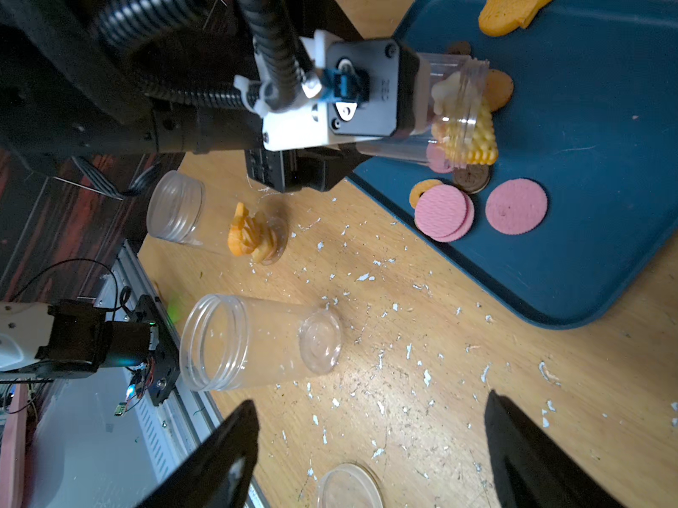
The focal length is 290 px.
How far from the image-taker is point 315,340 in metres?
0.27

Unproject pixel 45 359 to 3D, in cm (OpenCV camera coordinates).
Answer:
(-34.7, 11.8, 38.1)

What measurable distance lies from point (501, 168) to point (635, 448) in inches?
7.37

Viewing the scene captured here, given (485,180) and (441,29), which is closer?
(485,180)

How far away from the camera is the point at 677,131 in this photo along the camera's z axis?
158mm

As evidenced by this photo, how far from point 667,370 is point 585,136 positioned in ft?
0.49

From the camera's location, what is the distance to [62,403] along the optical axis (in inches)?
26.95

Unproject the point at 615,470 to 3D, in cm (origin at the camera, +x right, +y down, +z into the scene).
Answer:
(15.9, 11.6, 14.8)

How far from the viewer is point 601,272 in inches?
6.59

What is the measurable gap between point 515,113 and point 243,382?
0.952ft

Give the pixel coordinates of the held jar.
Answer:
[459,110]

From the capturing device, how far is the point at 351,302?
0.29 metres

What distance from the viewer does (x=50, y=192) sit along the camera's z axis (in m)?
0.60

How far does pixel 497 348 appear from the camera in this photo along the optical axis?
0.649 ft

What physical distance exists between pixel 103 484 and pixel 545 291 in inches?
26.74

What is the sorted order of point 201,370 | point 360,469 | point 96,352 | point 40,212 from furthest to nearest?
point 40,212 > point 96,352 > point 360,469 > point 201,370

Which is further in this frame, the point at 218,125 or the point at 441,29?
the point at 441,29

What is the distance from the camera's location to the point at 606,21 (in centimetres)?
19.6
